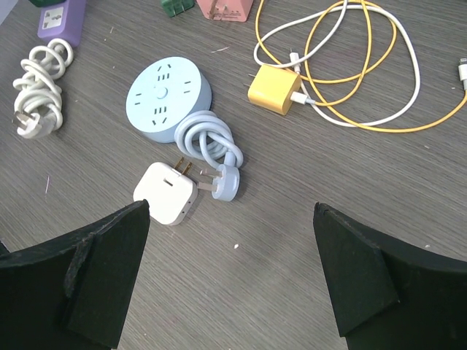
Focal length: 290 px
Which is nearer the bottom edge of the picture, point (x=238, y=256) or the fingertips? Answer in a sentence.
Point (x=238, y=256) is nearer the bottom of the picture than the fingertips.

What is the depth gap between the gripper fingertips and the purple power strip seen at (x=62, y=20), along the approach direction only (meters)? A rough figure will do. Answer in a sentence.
For the fingertips to be even with the purple power strip seen at (x=62, y=20), the arm must advance 0.36 m.

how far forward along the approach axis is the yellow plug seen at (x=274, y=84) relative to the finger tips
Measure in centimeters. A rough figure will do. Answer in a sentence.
Ignoring sideways offset, the yellow plug seen at (x=274, y=84) is ahead of the fingertips along the gripper's pointing direction by 18 cm.

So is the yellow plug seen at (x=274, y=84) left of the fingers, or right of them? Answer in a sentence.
Horizontally, the yellow plug seen at (x=274, y=84) is offset from the gripper to the right.

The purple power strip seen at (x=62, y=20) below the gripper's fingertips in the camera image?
No.

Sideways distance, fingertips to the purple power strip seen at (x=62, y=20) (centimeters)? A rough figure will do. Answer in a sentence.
The left/right gap between the gripper fingers and the purple power strip seen at (x=62, y=20) measures 25 cm to the left.

